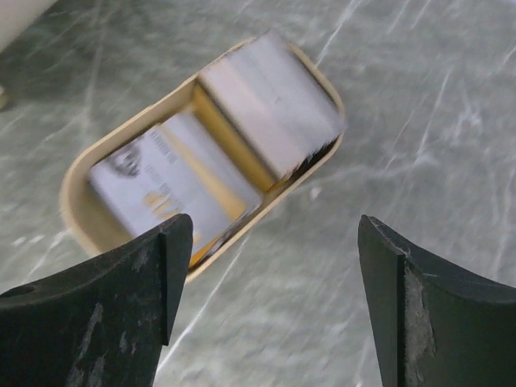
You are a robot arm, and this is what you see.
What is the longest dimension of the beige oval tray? Somewhere around 18.7 centimeters.
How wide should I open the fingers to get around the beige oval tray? That'd be about 10.3 centimeters.
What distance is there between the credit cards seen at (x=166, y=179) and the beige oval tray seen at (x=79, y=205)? About 5.4 centimeters.
